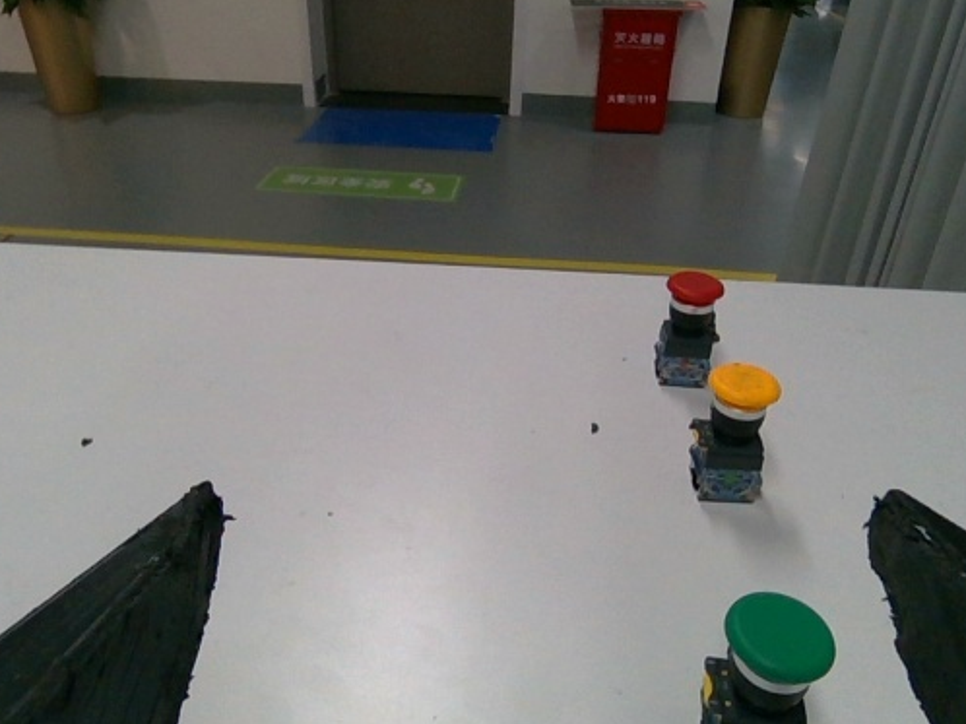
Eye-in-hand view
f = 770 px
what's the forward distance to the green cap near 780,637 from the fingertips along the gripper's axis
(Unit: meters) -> ~0.101 meters
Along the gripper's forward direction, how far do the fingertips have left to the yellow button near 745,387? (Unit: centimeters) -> ~25.9 centimeters
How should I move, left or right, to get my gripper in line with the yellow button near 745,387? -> right
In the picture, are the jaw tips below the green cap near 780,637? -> no
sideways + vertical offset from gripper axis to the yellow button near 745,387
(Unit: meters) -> right: 0.135 meters, down: 0.153 meters
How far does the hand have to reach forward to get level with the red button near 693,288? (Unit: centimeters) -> ~37.6 centimeters
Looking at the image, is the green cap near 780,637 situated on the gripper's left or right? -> right
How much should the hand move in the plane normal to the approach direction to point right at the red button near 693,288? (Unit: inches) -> right: 5.4 inches, down: 6.1 inches
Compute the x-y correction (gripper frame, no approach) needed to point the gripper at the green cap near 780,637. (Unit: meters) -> right: 0.099 meters, down: 0.151 meters
